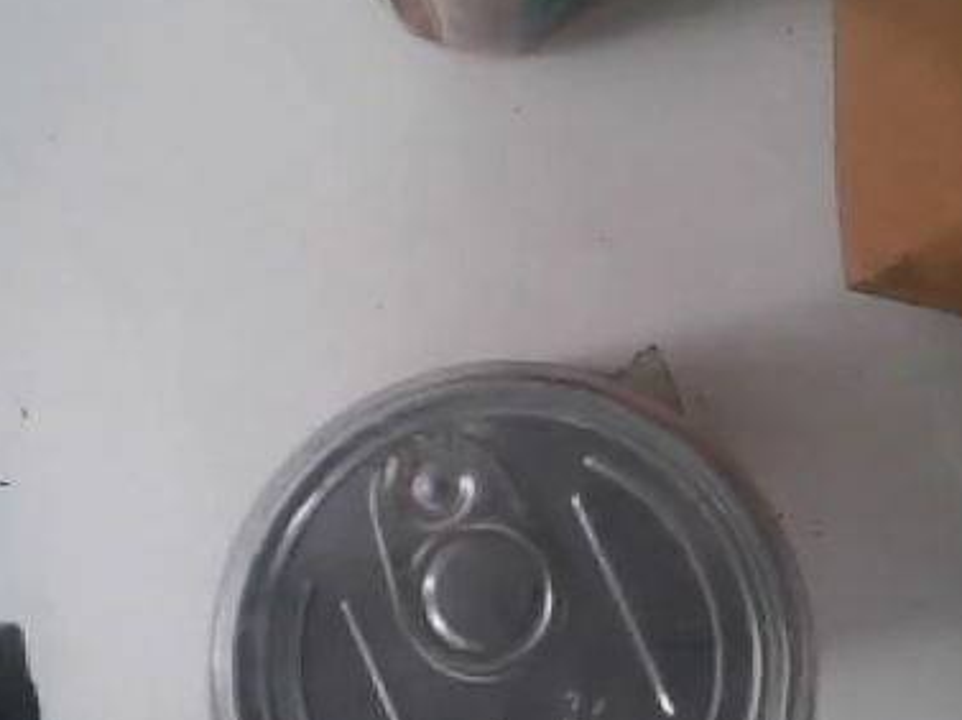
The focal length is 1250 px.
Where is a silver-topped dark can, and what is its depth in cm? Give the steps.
Location: (511, 670)
Edge pixels: (210, 670), (815, 670)
Apparent size = 815 - 210 = 605 px
True size ≈ 7.3 cm
Depth = focal length * true size / apparent size = 1250 * 7.3 / 605 = 15.1 cm
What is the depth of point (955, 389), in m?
0.28
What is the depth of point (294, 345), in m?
0.28
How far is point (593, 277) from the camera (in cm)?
27.9
